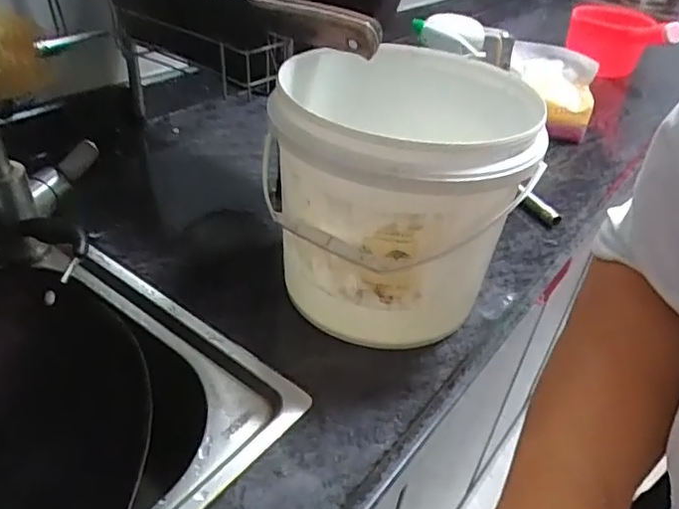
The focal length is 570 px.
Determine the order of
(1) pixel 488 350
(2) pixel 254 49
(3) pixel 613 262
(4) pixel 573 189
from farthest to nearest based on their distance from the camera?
(4) pixel 573 189 → (2) pixel 254 49 → (1) pixel 488 350 → (3) pixel 613 262

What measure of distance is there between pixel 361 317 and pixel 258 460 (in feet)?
0.460

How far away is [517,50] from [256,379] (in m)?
0.665

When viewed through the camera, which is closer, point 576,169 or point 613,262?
point 613,262

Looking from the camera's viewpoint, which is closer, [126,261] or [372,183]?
[372,183]

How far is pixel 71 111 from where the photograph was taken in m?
0.763

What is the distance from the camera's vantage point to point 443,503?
115.3 centimetres

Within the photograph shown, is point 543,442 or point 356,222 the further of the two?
point 356,222

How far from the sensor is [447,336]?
0.511 metres

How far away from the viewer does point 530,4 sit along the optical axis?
1486 millimetres

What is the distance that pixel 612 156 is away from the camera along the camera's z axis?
33.06 inches

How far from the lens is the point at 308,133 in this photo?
0.403 meters

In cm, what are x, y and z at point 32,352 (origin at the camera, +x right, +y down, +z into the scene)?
(-25.0, 8.0, 46.5)

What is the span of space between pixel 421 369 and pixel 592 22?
872mm

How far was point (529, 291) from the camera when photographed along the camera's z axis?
22.68 inches

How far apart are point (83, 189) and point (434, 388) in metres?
0.437

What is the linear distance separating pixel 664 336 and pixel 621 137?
71.3cm

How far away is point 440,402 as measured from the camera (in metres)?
0.452

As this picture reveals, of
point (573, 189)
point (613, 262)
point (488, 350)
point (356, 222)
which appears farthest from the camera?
point (573, 189)

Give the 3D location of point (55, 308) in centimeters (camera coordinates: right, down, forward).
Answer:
(-23.4, 4.5, 47.1)

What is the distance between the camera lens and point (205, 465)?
16.10 inches

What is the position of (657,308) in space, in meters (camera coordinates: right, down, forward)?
(0.159, 0.027, 0.285)

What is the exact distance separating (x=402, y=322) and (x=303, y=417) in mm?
113
